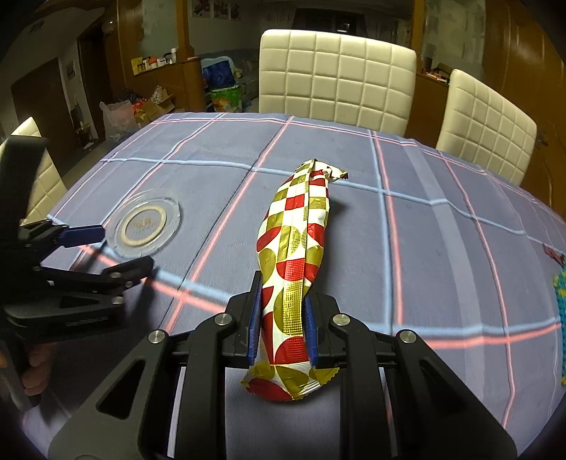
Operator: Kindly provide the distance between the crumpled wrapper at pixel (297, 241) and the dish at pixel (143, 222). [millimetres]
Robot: 177 millimetres
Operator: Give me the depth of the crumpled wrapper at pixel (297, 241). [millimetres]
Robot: 113 millimetres
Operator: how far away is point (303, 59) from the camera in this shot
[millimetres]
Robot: 414 millimetres
